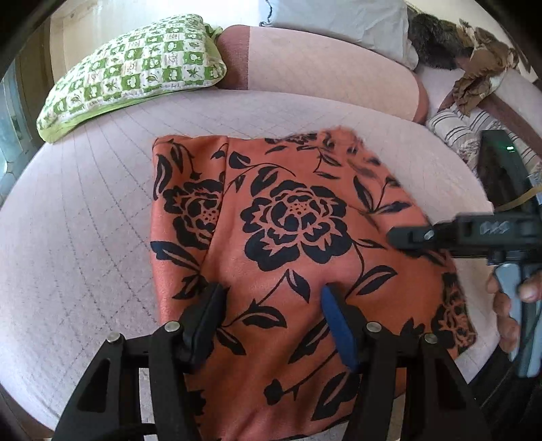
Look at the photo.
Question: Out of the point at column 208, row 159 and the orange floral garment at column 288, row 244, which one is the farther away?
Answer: The point at column 208, row 159

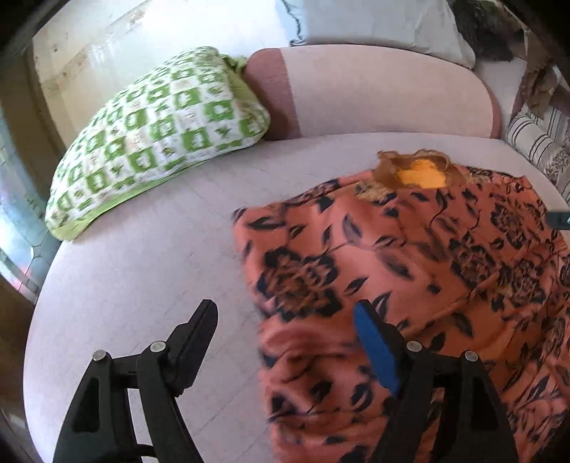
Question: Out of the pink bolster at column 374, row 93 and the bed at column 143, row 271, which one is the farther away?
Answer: The pink bolster

